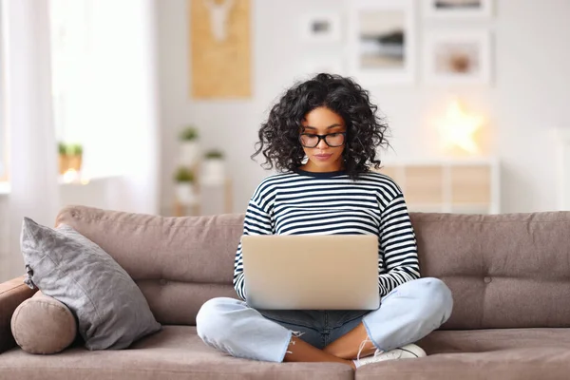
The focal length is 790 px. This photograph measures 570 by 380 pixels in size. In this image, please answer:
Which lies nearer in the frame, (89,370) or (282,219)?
(89,370)

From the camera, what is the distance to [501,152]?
6027 millimetres

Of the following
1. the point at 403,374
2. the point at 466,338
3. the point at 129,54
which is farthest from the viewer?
the point at 129,54

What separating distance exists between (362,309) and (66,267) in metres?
0.80

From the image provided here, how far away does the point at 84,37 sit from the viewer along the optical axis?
5285 millimetres

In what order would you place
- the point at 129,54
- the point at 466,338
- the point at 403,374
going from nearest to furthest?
the point at 403,374
the point at 466,338
the point at 129,54

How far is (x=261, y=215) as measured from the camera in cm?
237

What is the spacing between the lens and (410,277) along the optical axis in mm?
2207

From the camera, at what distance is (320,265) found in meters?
1.92

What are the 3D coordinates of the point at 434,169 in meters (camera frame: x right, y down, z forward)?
(1.09, -0.15, 5.73)

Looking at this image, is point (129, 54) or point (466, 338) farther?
point (129, 54)

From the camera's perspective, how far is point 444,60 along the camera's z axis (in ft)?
19.8

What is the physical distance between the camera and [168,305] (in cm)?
244

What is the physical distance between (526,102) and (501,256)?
3.93 metres

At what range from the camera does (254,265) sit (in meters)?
1.96

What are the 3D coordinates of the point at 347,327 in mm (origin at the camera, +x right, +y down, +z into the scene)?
(164, 361, 2078)

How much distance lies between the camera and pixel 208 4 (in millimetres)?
6105

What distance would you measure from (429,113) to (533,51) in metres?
0.91

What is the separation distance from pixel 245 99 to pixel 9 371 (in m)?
4.34

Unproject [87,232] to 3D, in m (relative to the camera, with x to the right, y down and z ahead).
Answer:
(-0.62, 0.13, 2.48)

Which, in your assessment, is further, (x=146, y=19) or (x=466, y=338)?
(x=146, y=19)

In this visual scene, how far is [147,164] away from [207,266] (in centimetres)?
303

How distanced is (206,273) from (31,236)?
1.81 feet
